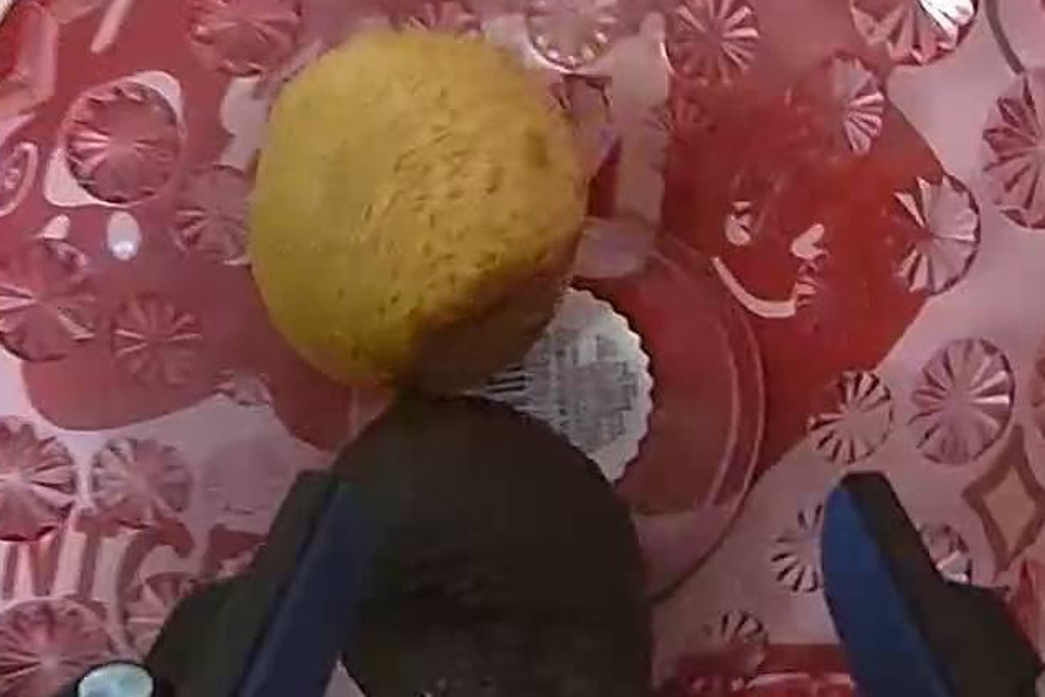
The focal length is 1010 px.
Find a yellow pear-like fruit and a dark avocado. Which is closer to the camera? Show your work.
Yellow pear-like fruit: pixel (416, 213), depth ≈ 17.3 cm
Dark avocado: pixel (499, 646), depth ≈ 14.2 cm
Compare the depths: 14.2 < 17.3
Closer to the camera: dark avocado
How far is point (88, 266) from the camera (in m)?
0.213
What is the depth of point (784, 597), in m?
0.183
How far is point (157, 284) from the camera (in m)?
0.223
